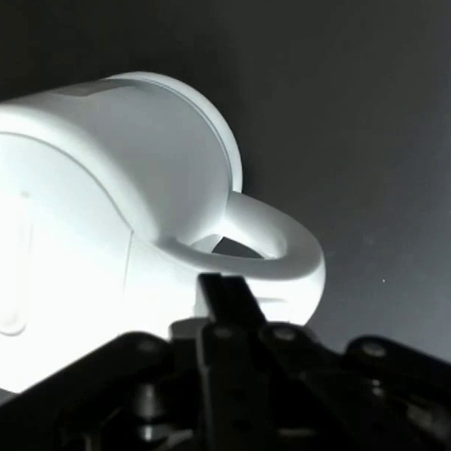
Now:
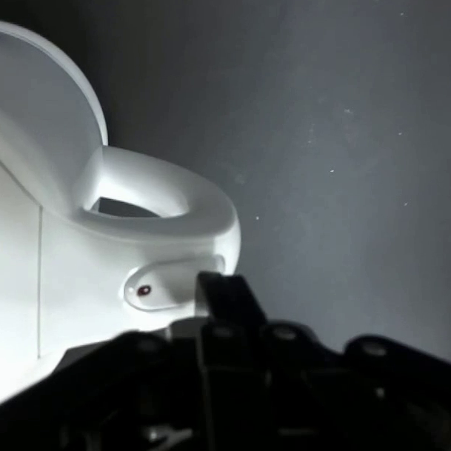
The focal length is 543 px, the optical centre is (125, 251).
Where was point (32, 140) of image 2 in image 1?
[137, 178]
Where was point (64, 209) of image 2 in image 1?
[151, 236]
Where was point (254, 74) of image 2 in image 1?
[395, 139]
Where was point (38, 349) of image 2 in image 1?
hidden
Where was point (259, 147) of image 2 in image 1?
[393, 211]
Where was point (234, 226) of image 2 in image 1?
[311, 277]
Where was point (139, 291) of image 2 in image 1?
hidden
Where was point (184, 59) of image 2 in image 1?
[324, 119]
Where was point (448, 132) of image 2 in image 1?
out of view
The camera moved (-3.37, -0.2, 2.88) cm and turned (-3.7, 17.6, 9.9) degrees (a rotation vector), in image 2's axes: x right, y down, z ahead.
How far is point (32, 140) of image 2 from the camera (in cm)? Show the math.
In image 1: (137, 178)
Lens distortion: small
With the camera's turn undone = (137, 178) rotated by (3.7, -17.6, -9.9) degrees = (-51, 152)
Parallax in x = -51 - 32 = -83 px
Pixels from centre = -51 - 125 = -176 px
Depth = (focal length · move right - pixels from centre · move ahead) / parallax = (543 · (-3.37) - (-176) · 2.88) / (-83) = (-1829.91 - (-506.88)) / (-83) = -1323.03 / (-83) = 15.9 cm
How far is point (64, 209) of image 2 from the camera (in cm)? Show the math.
In image 1: (151, 236)
Lens distortion: small
With the camera's turn undone = (151, 236) rotated by (3.7, -17.6, -9.9) degrees = (-25, 210)
Parallax in x = -25 - 64 = -89 px
Pixels from centre = -25 - 125 = -150 px
Depth = (focal length · move right - pixels from centre · move ahead) / parallax = (543 · (-3.37) - (-150) · 2.88) / (-89) = (-1829.91 - (-432)) / (-89) = -1397.91 / (-89) = 15.7 cm
